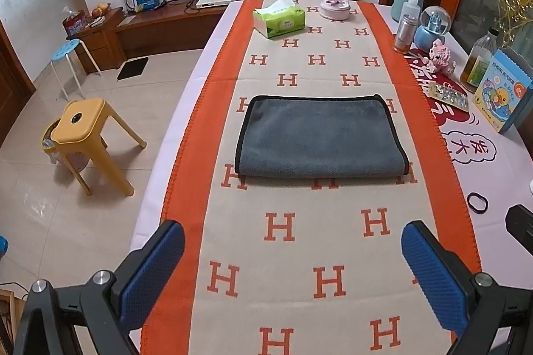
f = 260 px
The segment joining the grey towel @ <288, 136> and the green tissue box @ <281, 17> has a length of 416 mm.
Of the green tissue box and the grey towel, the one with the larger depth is the green tissue box.
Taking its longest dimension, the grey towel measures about 294 mm.
